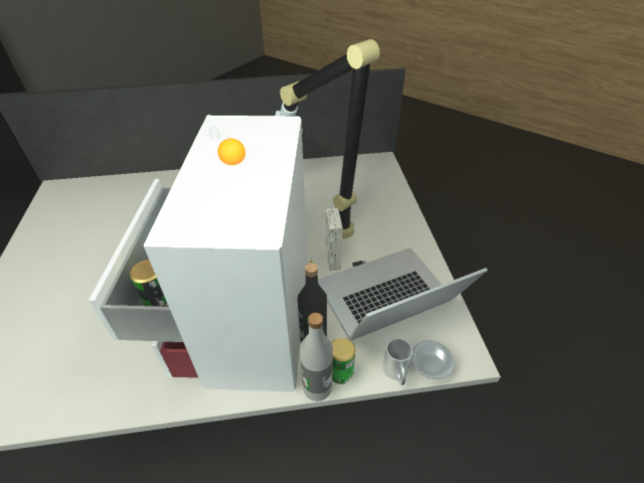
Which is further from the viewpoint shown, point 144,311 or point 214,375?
point 214,375

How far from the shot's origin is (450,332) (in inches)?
48.06

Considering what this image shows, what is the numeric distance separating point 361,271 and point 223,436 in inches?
37.03

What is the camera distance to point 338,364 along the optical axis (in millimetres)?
1039

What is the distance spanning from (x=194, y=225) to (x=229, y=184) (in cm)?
13.4

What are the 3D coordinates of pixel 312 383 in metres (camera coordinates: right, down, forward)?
(-0.023, 0.341, 1.016)

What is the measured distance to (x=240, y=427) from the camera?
1752 mm

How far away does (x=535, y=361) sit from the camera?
196.0 cm

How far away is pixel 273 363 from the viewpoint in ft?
3.280

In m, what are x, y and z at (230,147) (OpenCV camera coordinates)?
(-0.188, -0.194, 0.877)

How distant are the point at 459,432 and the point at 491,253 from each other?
1.104 m

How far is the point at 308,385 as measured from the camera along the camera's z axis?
3.387 ft

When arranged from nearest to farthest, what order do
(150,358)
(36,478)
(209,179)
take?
1. (209,179)
2. (150,358)
3. (36,478)

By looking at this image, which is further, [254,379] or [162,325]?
[254,379]

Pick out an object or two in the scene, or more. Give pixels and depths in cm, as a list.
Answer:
- mug [397, 366]: 106.9 cm
- laptop [386, 289]: 132.1 cm
- bowl [433, 359]: 115.4 cm
- can [343, 360]: 102.5 cm

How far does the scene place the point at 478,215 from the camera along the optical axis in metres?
2.702

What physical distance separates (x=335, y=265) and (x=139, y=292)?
604 millimetres

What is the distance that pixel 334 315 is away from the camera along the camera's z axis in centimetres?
126.6
